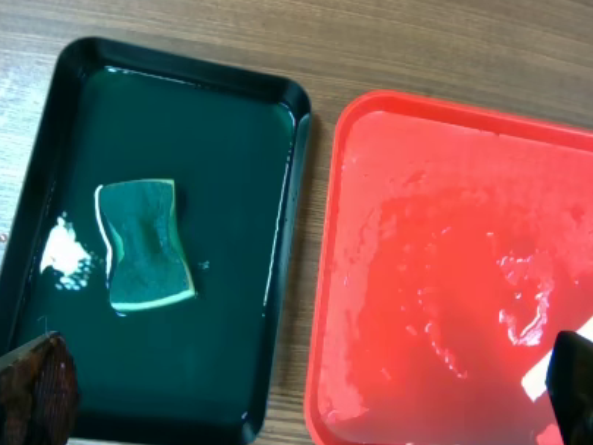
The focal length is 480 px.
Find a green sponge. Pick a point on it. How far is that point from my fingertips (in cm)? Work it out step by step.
Where the fingertips would meet: pixel (307, 358), depth: about 9.5 cm
Green sponge: pixel (148, 246), depth: about 34.7 cm
Forward = object depth - fingertip depth = 34.7 - 9.5 = 25.2 cm
Right of the fingertips: about -11.9 cm
Down from the fingertips: about 0.8 cm
Distance = sqrt(forward^2 + right^2 + down^2) = sqrt(25.2^2 + (-11.9)^2 + 0.8^2) = 27.9 cm
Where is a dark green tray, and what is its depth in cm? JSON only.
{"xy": [226, 145], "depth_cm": 38.3}
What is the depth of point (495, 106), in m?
0.442
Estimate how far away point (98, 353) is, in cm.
33.9
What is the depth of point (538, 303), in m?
0.414
